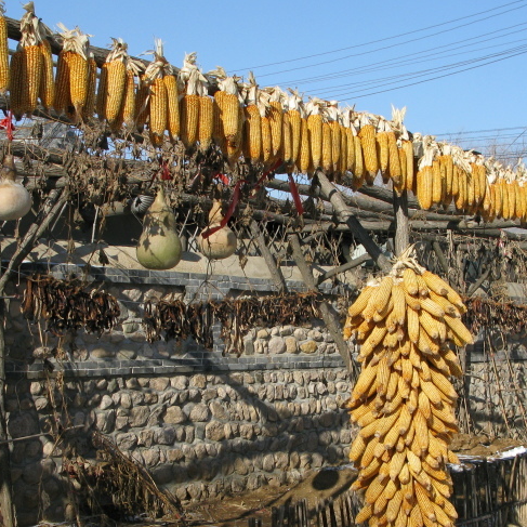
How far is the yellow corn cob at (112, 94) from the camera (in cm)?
464.1
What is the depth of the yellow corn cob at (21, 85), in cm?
430.1
